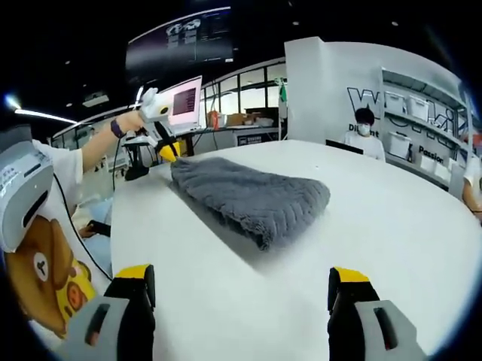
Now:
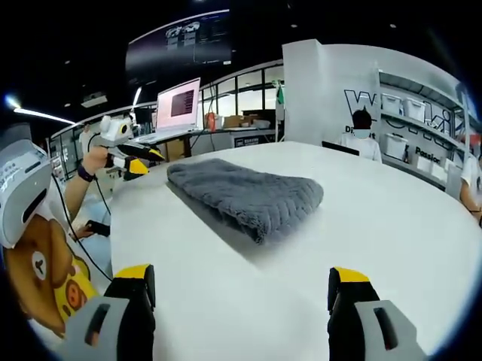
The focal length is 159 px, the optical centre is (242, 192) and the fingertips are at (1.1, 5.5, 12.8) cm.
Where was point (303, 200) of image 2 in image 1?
[310, 204]
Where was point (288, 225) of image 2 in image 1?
[294, 230]
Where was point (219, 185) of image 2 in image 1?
[222, 186]
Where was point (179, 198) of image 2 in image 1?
[181, 199]
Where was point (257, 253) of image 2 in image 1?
[260, 258]
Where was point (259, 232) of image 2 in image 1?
[264, 238]
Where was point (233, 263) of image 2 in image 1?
[234, 266]
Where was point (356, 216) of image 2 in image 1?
[363, 219]
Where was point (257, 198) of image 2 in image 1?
[261, 201]
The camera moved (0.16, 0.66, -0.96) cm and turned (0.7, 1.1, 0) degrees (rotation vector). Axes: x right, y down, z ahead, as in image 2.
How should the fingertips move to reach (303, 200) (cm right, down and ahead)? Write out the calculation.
Match in image 1: (310, 204)
Lens distortion: small
Without the rotation = (310, 204) rotated by (-0.7, -1.1, 0) degrees = (306, 206)
Disparity in y = 206 - 200 = 6 px, too small to triangulate
Depth ≈ 22.6 cm
Right of the camera ≈ 9.2 cm
Down from the camera ≈ 1.2 cm
From the fingertips = (right, down, depth) - fingertips = (9.2, 1.2, 22.6) - (1.1, 5.5, 12.8) = (8.1, -4.3, 9.8) cm
Between the fingers? no
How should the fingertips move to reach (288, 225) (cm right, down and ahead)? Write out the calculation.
Match in image 1: (294, 230)
Lens distortion: small
Without the rotation = (294, 230) rotated by (-0.7, -1.1, 0) degrees = (291, 232)
Disparity in y = 232 - 225 = 7 px, too small to triangulate
Depth ≈ 19.2 cm
Right of the camera ≈ 5.7 cm
Down from the camera ≈ 4.1 cm
From the fingertips = (right, down, depth) - fingertips = (5.7, 4.1, 19.2) - (1.1, 5.5, 12.8) = (4.6, -1.4, 6.4) cm
Between the fingers? no
